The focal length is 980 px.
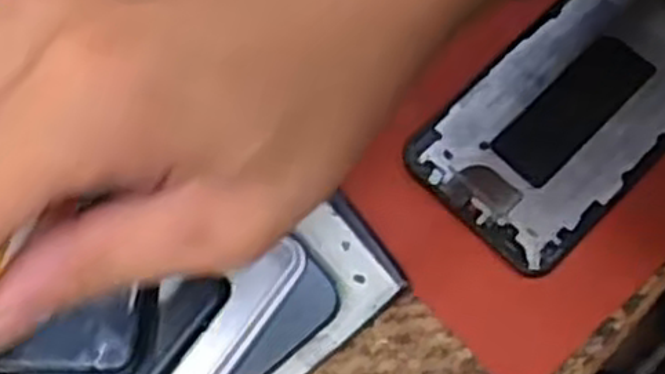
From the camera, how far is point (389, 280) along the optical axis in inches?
15.00

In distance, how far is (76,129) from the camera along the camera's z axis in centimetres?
20.1

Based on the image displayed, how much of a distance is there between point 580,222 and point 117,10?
0.232 metres

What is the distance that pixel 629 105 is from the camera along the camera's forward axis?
1.303ft

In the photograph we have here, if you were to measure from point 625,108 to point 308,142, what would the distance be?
21.2cm

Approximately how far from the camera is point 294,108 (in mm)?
223

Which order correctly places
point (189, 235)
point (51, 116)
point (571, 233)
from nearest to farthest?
point (51, 116), point (189, 235), point (571, 233)

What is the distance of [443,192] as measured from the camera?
39.1 cm

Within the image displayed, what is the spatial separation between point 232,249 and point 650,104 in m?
0.226

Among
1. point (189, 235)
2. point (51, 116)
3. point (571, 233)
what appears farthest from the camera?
point (571, 233)

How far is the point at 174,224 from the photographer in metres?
0.232

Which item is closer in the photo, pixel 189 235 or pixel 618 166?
pixel 189 235

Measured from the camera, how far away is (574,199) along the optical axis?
0.385 m

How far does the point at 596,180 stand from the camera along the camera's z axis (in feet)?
1.271

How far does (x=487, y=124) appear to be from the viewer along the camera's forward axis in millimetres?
400

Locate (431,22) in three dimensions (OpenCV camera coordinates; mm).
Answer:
(24, -41, 242)

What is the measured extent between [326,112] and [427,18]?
0.037 meters

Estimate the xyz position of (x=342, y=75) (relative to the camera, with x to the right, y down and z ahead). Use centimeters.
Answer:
(0.2, -2.6, 22.9)

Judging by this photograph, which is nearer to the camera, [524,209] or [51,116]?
[51,116]

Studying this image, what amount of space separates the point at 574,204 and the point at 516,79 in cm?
5.8

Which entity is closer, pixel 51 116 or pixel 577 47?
pixel 51 116

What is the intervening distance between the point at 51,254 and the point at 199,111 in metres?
0.055

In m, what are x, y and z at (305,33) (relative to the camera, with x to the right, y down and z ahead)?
(-0.006, -0.035, 0.224)
